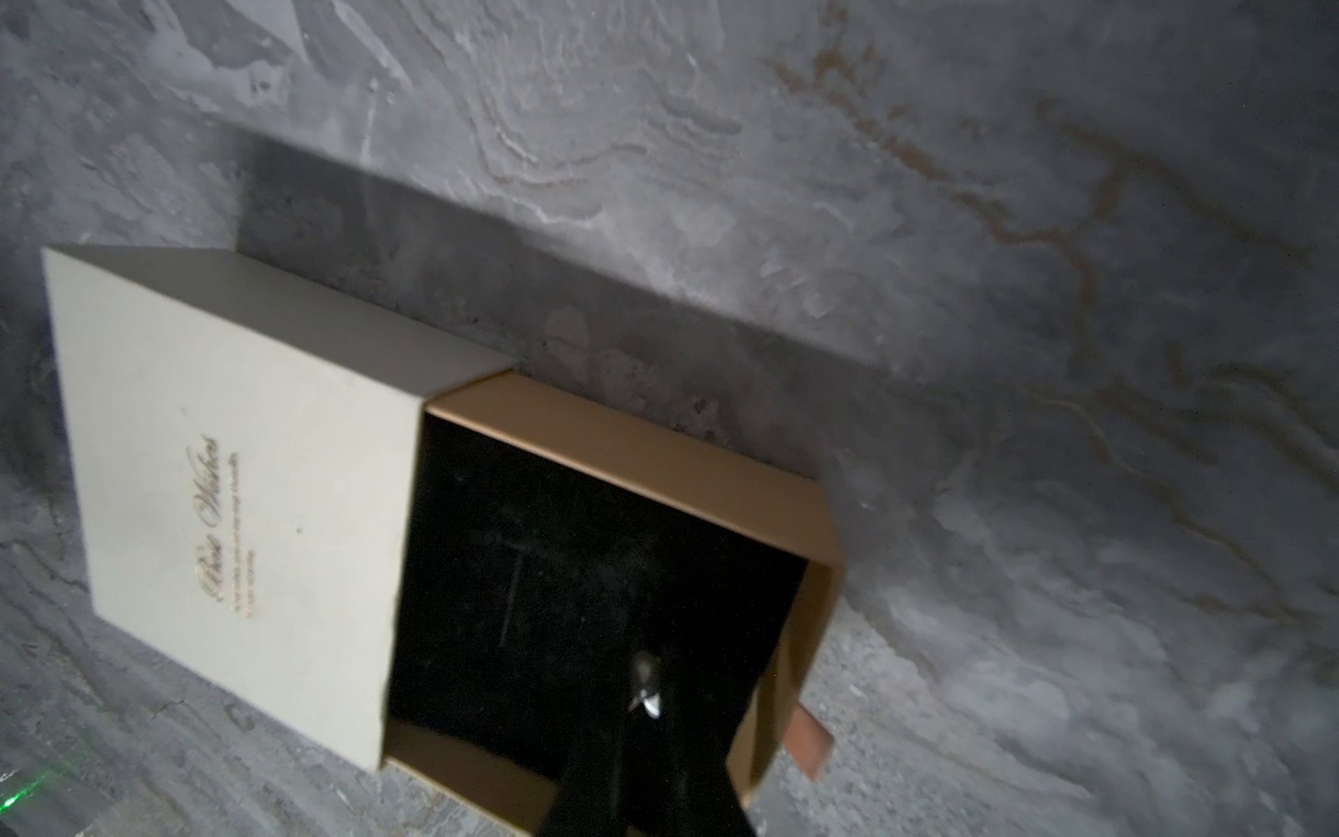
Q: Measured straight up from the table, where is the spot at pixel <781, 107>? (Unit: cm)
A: 0.0 cm.
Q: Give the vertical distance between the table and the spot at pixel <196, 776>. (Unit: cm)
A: 0.0 cm.
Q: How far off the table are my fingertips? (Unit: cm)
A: 2.4 cm.
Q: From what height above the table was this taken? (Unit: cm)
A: 10.1 cm.
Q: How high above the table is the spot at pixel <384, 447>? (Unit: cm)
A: 3.3 cm.
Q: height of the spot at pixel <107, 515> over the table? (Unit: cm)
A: 3.5 cm.
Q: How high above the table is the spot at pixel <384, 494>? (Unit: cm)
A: 3.3 cm.
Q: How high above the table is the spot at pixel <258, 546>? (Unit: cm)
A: 3.4 cm.
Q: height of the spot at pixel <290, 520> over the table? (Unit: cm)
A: 3.4 cm.
